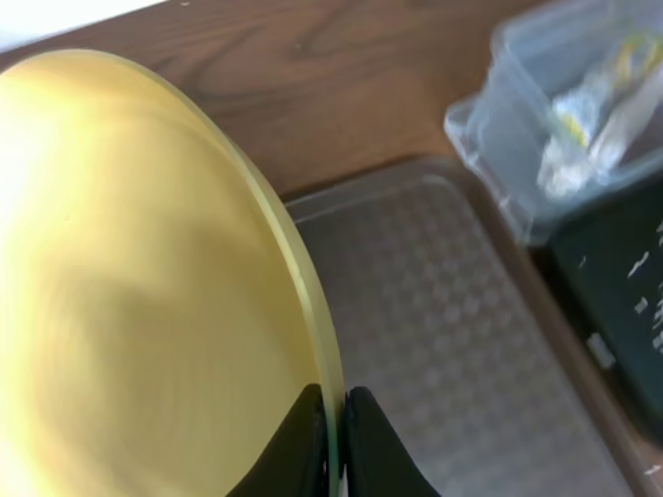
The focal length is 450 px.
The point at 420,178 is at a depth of 374 mm.
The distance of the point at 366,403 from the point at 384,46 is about 407 mm.
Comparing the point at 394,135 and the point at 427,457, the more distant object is the point at 394,135.
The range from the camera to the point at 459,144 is 385 mm.
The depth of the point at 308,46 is 416 mm.
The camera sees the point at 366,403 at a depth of 83 mm.
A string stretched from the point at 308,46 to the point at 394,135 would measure 121 mm.
